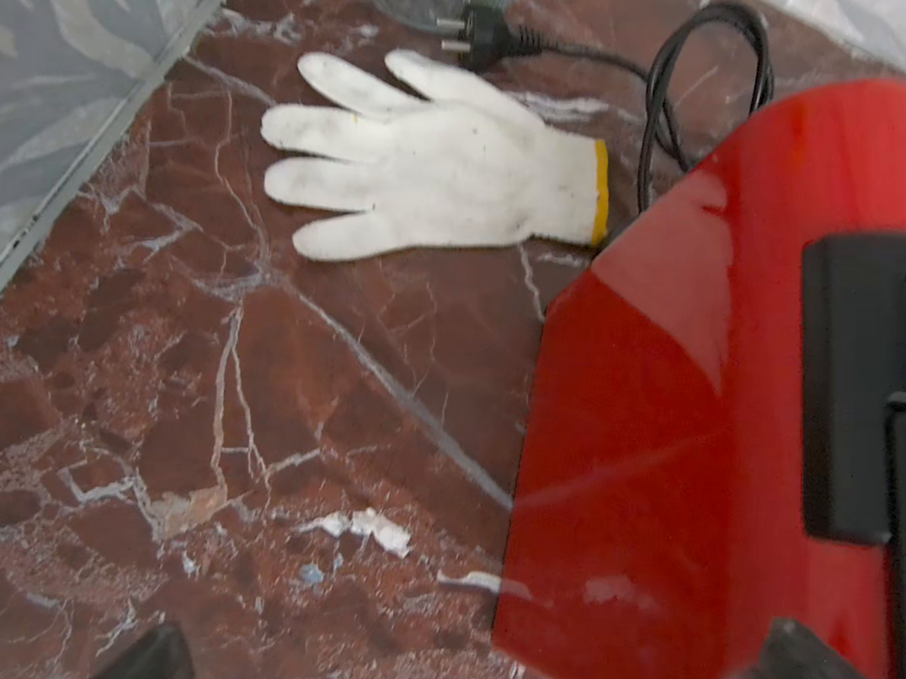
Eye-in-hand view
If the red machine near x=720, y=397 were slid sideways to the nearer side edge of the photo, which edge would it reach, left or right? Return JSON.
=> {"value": "right"}
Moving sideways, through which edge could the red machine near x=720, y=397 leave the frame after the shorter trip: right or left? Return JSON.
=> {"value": "right"}
